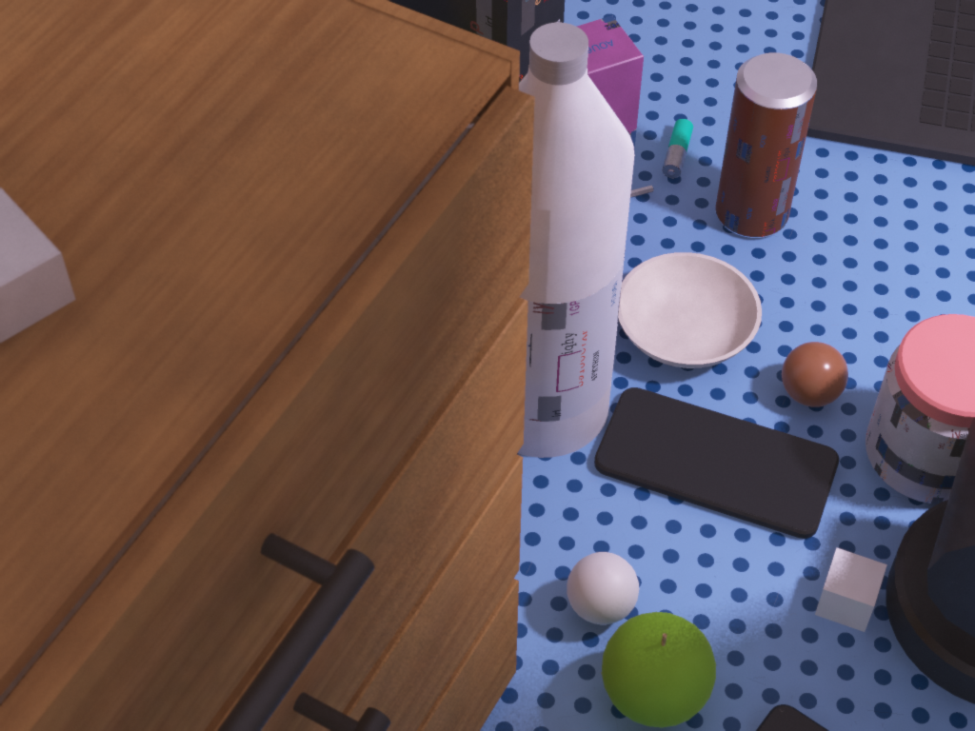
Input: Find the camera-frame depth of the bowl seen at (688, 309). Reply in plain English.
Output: About 1127 mm.
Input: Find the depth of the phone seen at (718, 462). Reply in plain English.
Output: About 1045 mm.
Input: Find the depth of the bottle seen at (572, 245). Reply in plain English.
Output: About 896 mm.
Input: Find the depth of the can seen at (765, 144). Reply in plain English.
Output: About 1095 mm.
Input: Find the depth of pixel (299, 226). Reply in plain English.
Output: About 545 mm.
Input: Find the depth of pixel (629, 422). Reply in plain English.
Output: About 1064 mm.
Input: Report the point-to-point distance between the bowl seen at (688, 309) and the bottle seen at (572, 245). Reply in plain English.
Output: Somewhere around 250 mm.
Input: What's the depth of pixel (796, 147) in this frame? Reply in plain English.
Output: Pixel (796, 147) sits about 1105 mm away.
